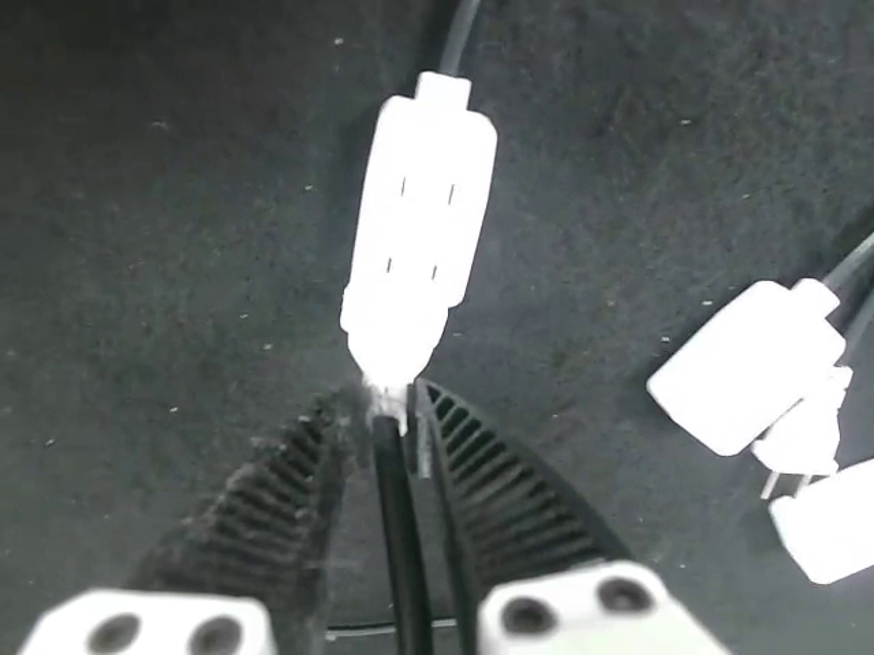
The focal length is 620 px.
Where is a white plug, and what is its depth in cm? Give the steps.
Location: (432, 153)
Endpoints: (390, 388), (447, 77)
Span in pixels = √((447 - 390)² + (388 - 77)²) = 316 px
Real span ≈ 7.7 cm
Distance = focal length · real span / span in pixels = 620 · 7.7 / 316 = 15.1 cm
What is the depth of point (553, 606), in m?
0.074
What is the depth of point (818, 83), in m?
0.164
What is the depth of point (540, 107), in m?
0.163
